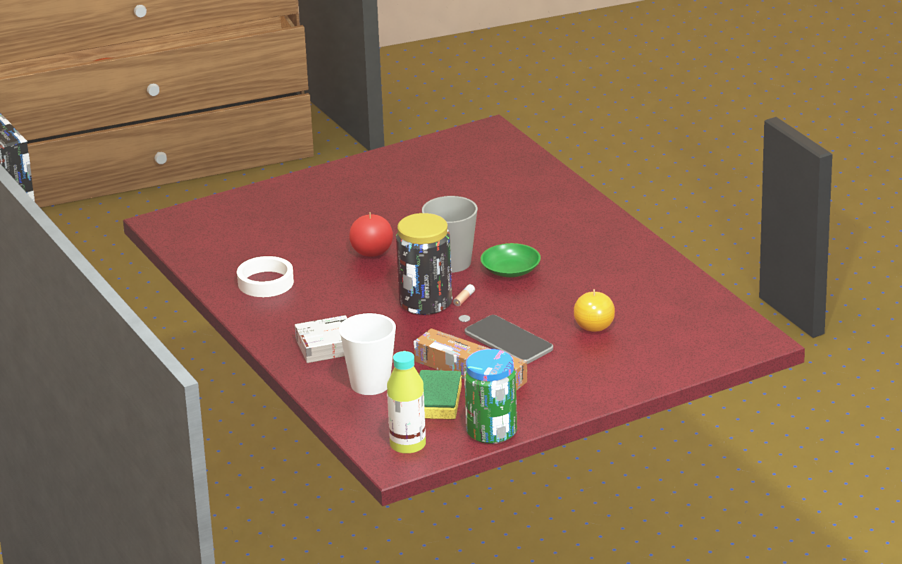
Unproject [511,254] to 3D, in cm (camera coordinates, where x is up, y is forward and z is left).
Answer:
(4.5, 452.0, -10.1)

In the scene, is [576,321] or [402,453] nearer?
[402,453]

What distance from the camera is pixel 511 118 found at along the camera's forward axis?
6.448m

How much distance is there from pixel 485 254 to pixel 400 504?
0.758m

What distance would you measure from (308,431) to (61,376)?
1.151 m

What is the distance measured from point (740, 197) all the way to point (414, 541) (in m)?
1.469

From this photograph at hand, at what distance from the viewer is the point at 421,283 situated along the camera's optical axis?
4.340 m

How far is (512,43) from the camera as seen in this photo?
267.96 inches

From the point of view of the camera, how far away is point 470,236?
14.654 ft

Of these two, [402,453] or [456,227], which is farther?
[456,227]

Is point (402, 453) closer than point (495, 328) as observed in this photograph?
Yes

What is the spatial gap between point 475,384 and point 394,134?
8.060 feet

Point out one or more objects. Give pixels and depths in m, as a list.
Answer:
- cup [368, 351]: 4.122 m

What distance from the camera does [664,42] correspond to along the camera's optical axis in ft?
22.248

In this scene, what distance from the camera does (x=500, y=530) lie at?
4997 millimetres

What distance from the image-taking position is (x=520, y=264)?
4499mm

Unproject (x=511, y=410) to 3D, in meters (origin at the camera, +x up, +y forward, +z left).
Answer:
(-0.191, 4.029, -0.091)

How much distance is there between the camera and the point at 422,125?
253.06 inches
